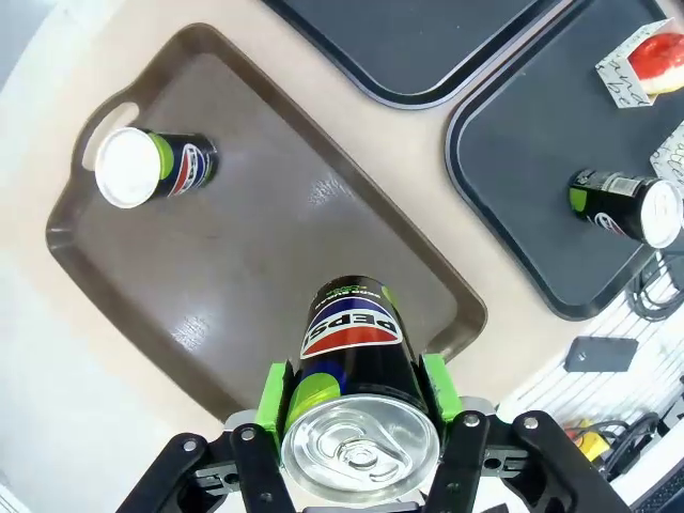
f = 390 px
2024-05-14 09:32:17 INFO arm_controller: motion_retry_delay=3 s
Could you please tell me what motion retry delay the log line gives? The motion retry delay is 3 s.
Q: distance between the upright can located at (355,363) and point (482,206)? 0.261 m
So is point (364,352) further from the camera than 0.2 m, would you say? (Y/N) N
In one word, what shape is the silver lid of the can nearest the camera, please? Round
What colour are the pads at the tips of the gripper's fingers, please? Bright green
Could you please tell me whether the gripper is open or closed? The gripper is closed around a can.
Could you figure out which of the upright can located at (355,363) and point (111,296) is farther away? point (111,296)
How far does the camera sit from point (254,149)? 0.325 m
